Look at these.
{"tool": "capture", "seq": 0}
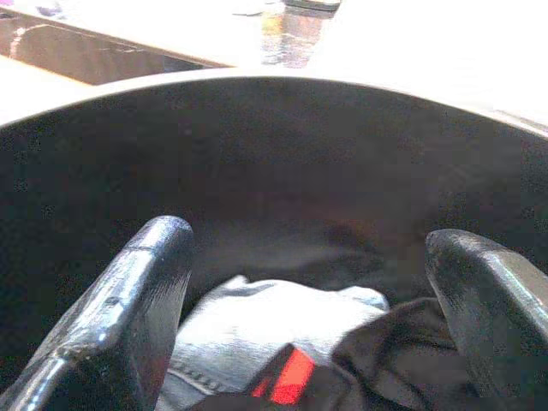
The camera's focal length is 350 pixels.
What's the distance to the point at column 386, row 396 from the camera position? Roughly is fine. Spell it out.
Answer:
eighteen centimetres
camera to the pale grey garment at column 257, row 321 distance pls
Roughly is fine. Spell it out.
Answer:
twenty-three centimetres
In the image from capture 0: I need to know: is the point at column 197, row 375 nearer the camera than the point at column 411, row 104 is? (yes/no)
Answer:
no
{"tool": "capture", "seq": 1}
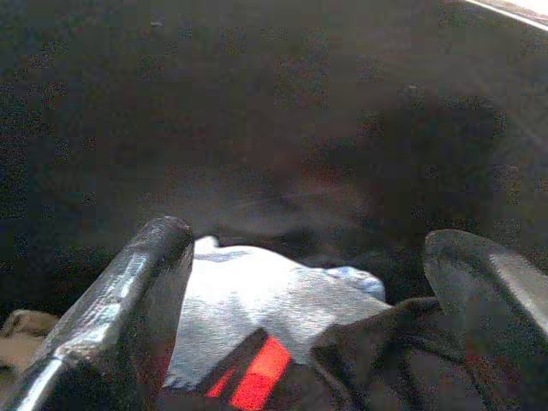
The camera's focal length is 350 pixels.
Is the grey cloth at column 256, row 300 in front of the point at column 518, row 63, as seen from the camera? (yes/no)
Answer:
no
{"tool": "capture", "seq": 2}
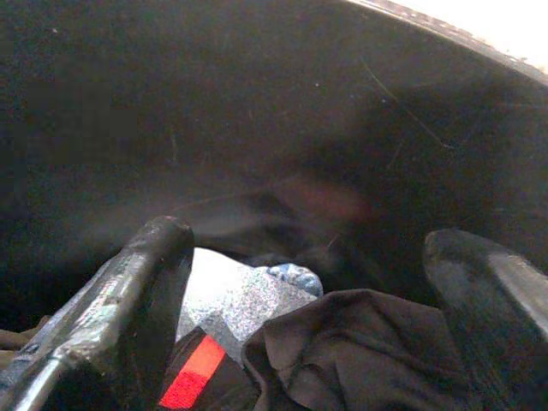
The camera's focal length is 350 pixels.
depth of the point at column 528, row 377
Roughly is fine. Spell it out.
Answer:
six centimetres
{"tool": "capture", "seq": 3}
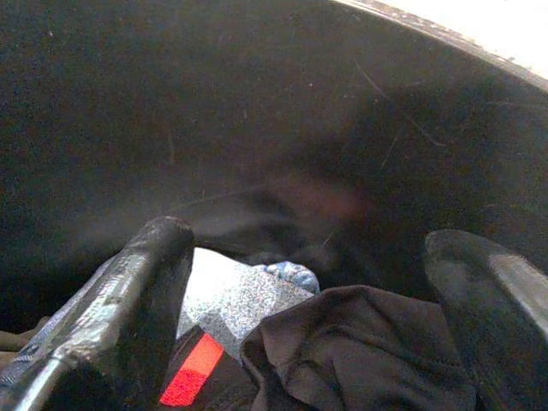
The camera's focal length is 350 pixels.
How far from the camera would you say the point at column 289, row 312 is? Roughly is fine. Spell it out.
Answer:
seventeen centimetres
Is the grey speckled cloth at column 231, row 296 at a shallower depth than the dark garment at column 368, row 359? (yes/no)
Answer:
no
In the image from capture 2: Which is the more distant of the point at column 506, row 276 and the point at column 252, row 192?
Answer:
the point at column 252, row 192
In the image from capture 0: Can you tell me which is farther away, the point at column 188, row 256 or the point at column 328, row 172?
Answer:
the point at column 328, row 172
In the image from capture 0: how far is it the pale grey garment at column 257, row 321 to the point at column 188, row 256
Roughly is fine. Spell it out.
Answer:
fifteen centimetres
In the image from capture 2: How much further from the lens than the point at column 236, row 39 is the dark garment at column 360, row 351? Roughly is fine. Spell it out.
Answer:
three centimetres
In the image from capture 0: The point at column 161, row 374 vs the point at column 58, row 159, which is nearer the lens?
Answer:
the point at column 161, row 374
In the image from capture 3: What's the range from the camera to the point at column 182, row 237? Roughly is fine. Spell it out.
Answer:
nine centimetres
